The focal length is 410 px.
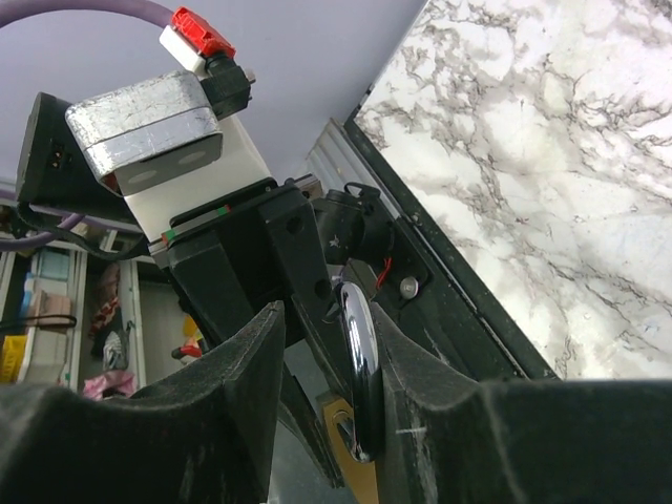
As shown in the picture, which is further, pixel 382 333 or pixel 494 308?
pixel 494 308

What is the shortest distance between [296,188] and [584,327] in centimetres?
32.5

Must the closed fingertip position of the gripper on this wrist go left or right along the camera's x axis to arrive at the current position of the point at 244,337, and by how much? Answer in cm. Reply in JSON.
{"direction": "left", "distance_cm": 1.9}

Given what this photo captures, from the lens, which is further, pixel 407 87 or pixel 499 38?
pixel 407 87

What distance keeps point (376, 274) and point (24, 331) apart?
208.7cm

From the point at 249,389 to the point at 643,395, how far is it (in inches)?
3.07

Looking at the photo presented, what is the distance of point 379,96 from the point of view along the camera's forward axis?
663 mm

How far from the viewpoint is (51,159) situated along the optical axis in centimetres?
19.0

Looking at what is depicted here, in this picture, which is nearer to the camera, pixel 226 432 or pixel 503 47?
pixel 226 432

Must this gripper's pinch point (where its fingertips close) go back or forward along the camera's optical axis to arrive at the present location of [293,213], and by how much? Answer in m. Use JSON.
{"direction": "forward", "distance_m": 0.021}

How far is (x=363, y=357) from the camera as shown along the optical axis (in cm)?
10.6

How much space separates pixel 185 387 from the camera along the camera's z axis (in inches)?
2.87

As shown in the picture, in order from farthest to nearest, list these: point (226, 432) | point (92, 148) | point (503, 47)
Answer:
point (503, 47)
point (92, 148)
point (226, 432)

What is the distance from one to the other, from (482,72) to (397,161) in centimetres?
16.0

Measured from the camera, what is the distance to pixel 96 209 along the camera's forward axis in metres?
0.214

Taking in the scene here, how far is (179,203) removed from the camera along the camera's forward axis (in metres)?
0.169

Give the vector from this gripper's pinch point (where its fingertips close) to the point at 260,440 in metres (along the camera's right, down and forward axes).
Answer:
(-0.014, 0.028, -0.044)

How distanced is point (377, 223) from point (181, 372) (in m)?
0.482

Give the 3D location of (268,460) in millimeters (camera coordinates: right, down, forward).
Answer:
(-20, 58, 115)

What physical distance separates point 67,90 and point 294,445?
2.070 ft

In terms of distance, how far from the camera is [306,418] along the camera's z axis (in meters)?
0.176

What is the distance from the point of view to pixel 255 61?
24.99 inches

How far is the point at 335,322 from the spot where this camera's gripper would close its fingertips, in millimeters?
38

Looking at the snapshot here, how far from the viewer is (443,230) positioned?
1.691 feet

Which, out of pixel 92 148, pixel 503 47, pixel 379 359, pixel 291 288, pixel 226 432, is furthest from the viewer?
pixel 503 47

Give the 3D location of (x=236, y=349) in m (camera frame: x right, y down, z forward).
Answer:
(-0.024, 0.022, 0.098)

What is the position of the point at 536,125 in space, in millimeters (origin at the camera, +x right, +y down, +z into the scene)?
(213, -140, 443)
